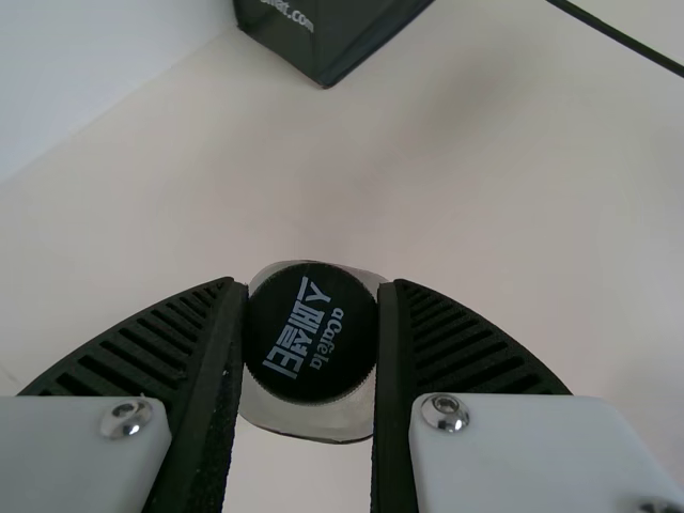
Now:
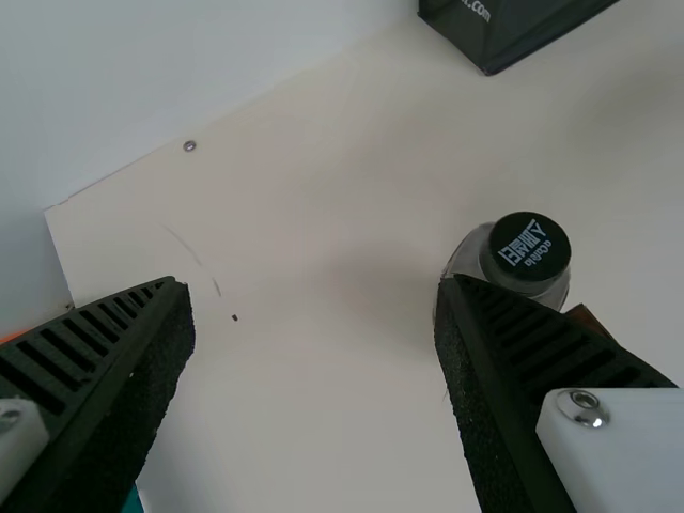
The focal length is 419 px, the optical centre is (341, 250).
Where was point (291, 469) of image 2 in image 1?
out of view
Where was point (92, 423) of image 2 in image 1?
on the gripper
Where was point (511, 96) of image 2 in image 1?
[352, 108]
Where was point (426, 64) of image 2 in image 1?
[258, 82]
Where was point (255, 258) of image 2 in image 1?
hidden
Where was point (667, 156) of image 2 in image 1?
[506, 151]
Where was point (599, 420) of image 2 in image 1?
on the gripper
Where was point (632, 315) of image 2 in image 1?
[505, 320]
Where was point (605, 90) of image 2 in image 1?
[440, 91]
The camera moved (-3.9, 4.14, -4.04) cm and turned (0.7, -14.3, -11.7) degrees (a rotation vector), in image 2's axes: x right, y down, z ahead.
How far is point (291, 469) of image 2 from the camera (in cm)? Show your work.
Match in image 1: out of view, so can't triangulate
Depth ≈ 32.1 cm
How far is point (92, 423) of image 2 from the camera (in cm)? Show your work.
Match in image 1: it moves with the camera, so can't triangulate
Depth ≈ 6.9 cm
